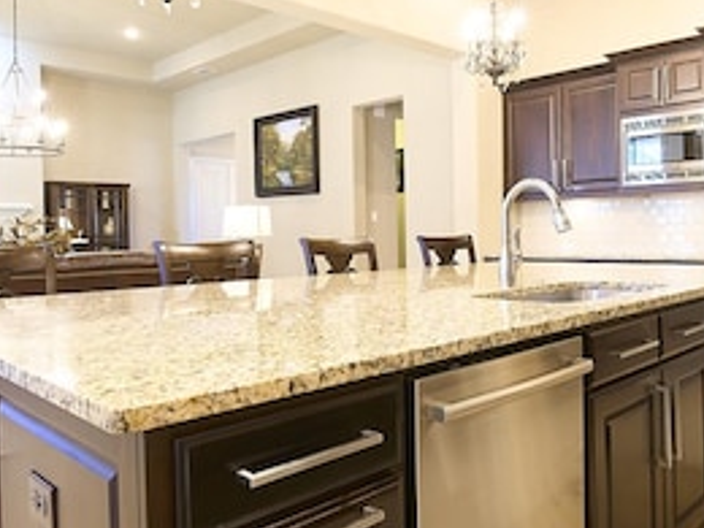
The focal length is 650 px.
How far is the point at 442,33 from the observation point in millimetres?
4931

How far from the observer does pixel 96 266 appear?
206 inches

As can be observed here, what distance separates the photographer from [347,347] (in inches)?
43.3

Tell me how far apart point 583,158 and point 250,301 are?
3666 mm

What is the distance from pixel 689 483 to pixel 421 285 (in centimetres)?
104

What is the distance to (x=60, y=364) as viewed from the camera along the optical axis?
1046mm

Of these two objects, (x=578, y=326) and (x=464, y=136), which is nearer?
(x=578, y=326)

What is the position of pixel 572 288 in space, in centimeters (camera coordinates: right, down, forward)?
(79, 8, 222)

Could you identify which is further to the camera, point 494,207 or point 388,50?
point 388,50

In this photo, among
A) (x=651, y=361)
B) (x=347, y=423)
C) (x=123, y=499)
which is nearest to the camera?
(x=123, y=499)

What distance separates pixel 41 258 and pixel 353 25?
2794 millimetres

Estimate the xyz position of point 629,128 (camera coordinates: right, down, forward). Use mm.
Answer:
(1997, -966, 4386)

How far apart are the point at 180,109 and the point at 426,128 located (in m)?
4.88

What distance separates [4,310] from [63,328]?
1.63ft

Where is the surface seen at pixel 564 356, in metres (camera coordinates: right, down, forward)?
(0.47, 0.20, 1.38)

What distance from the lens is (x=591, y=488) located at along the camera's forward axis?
1.48 metres

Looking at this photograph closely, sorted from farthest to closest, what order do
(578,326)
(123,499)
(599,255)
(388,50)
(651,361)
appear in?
(388,50), (599,255), (651,361), (578,326), (123,499)

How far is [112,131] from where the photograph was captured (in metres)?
9.22

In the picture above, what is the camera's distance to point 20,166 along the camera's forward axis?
8.06 meters

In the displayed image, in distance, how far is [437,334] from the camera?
119 cm

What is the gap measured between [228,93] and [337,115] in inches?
88.8

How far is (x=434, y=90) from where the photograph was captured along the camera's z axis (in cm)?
586

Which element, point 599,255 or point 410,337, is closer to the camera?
point 410,337
